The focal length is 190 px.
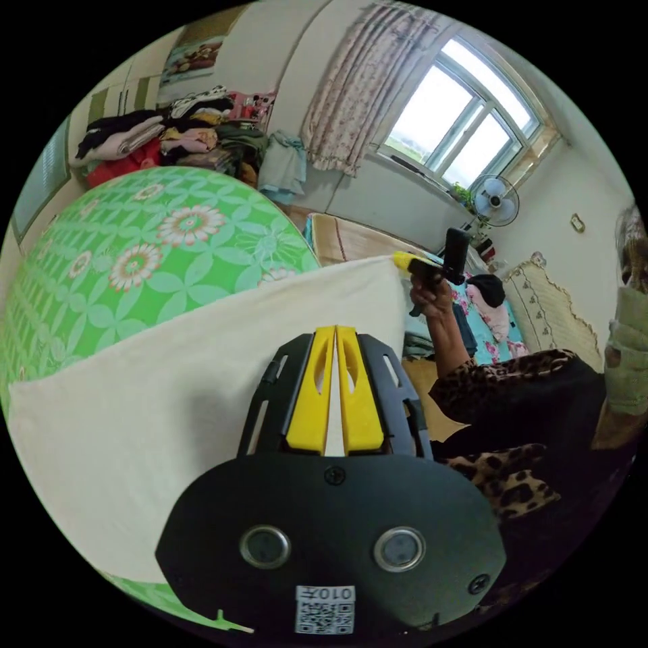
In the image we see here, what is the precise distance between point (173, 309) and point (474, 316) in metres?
1.629

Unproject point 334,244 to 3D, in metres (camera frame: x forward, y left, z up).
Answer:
(0.878, -0.040, 0.425)

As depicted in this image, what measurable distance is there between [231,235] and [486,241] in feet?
10.950

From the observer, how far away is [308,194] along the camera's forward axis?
5.288 ft

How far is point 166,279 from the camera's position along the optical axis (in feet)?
0.679

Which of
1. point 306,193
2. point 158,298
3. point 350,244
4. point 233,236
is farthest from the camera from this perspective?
point 306,193

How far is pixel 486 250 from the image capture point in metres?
2.099

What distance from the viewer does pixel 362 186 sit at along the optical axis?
1612 millimetres

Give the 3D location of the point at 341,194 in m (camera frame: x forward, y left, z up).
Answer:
(1.670, -0.155, 1.416)

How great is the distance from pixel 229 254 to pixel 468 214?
2.976m

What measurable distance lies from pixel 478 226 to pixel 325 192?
2246 mm

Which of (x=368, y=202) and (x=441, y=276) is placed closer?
(x=441, y=276)

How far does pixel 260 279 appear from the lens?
264 mm

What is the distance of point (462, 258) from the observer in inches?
11.00

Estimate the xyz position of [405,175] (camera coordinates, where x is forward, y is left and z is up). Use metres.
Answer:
(1.501, -0.837, 1.635)

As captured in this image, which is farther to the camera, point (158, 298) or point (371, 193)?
point (371, 193)

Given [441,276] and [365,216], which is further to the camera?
[365,216]

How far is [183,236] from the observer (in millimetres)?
245

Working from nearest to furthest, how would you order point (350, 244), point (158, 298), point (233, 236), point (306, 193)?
point (158, 298), point (233, 236), point (350, 244), point (306, 193)

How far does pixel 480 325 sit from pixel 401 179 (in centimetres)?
165.1

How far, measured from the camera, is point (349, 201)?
1758mm

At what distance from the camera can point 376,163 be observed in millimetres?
1387

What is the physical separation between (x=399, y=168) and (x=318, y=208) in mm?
975
